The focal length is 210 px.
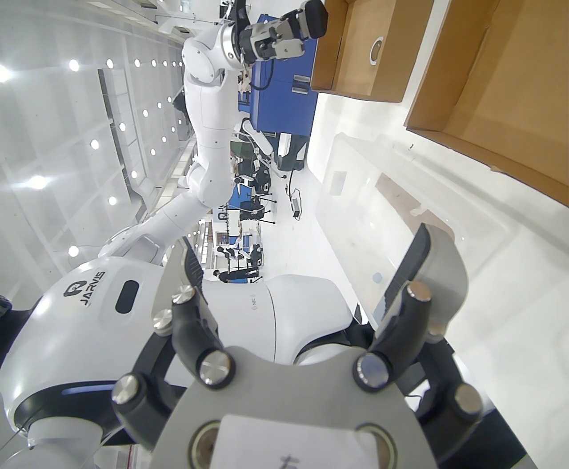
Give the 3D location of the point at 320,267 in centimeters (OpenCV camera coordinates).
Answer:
(30.4, 44.2, 212.8)

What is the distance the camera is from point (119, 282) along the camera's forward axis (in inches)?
13.93

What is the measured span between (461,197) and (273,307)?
392 millimetres

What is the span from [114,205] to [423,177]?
17.871 ft

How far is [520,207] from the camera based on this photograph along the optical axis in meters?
0.218

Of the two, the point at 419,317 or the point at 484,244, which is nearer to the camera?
the point at 419,317

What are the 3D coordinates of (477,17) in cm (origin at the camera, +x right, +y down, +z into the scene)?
(21.1, -23.3, 21.7)

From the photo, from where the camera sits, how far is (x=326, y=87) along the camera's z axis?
2.000 feet

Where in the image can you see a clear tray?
(331, 186)

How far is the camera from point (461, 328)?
0.276 metres

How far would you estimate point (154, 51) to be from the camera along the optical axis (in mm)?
5038

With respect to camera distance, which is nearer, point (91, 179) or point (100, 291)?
point (100, 291)

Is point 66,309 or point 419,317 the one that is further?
point 66,309

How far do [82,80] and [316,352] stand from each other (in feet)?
16.933

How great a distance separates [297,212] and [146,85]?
5.297 m

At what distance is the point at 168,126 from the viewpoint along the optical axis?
19.597 ft

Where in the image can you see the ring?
[378,49]

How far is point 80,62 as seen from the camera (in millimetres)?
3046

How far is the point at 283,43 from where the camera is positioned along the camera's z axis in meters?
0.335
